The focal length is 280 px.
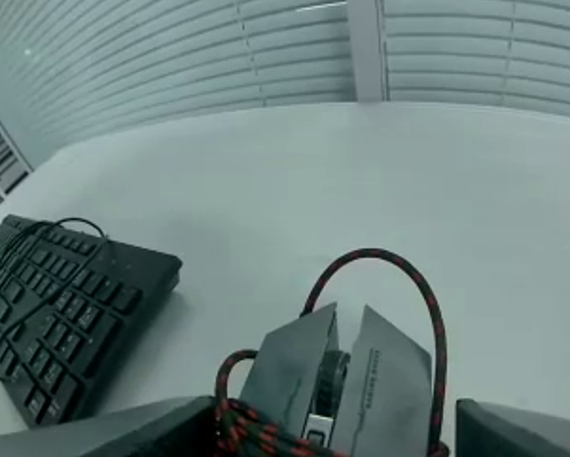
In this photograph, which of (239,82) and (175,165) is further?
(239,82)

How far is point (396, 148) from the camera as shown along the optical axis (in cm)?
25.6

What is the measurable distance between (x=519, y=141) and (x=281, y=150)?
247mm

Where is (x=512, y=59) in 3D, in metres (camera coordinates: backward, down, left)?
(-0.249, -0.206, -0.256)

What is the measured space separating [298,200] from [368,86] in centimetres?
21.1

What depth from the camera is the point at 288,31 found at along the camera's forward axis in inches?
13.40

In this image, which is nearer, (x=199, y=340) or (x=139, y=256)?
(x=199, y=340)

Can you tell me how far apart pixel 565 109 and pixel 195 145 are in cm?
47.9

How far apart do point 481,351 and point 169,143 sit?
437 mm

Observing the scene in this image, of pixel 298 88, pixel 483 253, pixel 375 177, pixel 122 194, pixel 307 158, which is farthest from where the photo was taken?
pixel 298 88

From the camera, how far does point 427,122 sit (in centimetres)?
28.0

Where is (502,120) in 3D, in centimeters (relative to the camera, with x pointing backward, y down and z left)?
(-25.8, -12.7, -23.8)

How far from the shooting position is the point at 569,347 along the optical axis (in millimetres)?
99

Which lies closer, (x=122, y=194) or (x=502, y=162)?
(x=502, y=162)

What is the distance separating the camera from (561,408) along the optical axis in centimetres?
8.2

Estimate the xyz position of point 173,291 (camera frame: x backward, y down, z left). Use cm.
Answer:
(-20.3, 4.5, 8.3)

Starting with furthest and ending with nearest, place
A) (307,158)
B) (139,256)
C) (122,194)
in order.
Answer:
(122,194), (307,158), (139,256)

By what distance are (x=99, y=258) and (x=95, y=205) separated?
0.550ft

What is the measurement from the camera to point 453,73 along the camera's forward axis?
11.51 inches

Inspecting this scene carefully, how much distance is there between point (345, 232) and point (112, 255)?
0.181 m

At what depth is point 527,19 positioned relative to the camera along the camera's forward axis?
213 mm

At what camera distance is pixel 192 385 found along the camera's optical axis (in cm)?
14.8

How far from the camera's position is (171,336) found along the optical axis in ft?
0.575
